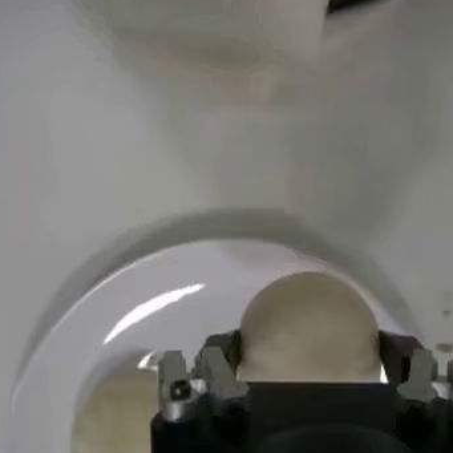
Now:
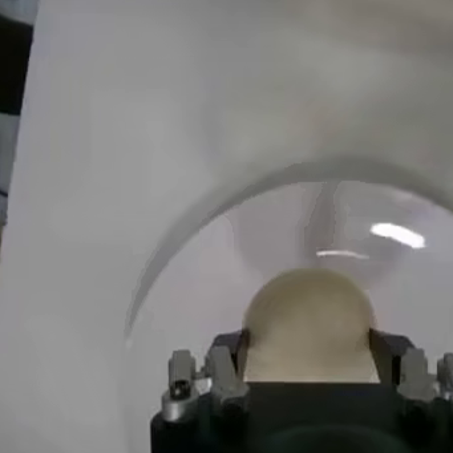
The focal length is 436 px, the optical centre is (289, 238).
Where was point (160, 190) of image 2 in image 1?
[32, 265]
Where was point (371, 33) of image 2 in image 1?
[233, 88]
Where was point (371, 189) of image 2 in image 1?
[240, 244]
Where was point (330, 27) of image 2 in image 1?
[191, 85]
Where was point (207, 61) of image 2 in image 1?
[70, 130]
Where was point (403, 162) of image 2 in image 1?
[277, 210]
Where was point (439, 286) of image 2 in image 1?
hidden
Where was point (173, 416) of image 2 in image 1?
on the gripper
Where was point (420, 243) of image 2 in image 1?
hidden
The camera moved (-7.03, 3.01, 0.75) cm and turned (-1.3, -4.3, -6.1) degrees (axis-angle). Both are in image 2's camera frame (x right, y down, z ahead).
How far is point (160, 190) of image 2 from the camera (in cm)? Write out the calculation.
Match in image 1: (32, 265)
Lens distortion: small
With the camera's turn undone = (32, 265) rotated by (1.3, 4.3, 6.1) degrees = (74, 230)
Parallax in x = 74 - 160 = -86 px
Pixels from centre = 74 - 289 = -215 px
Depth = (focal length · move right - pixels from centre · move ahead) / parallax = (436 · (-7.03) - (-215) · 0.75) / (-86) = (-3065.08 - (-161.25)) / (-86) = -2903.83 / (-86) = 33.8 cm
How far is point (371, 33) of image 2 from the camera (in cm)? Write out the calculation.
Match in image 1: (233, 88)
Lens distortion: small
With the camera's turn undone = (233, 88) rotated by (1.3, 4.3, 6.1) degrees = (282, 74)
Parallax in x = 282 - 371 = -89 px
Pixels from centre = 282 - 289 = -7 px
Depth = (focal length · move right - pixels from centre · move ahead) / parallax = (436 · (-7.03) - (-7) · 0.75) / (-89) = (-3065.08 - (-5.25)) / (-89) = -3059.83 / (-89) = 34.4 cm
